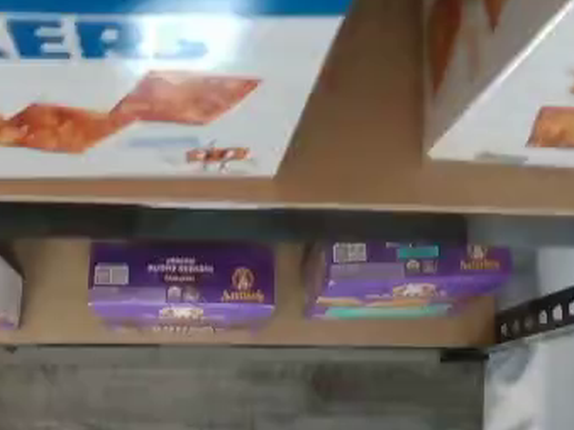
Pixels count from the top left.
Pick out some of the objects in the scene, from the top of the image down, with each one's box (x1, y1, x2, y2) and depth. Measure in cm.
purple snack box: [88, 242, 274, 334], 74.8 cm
purple snack box: [306, 242, 511, 318], 76.0 cm

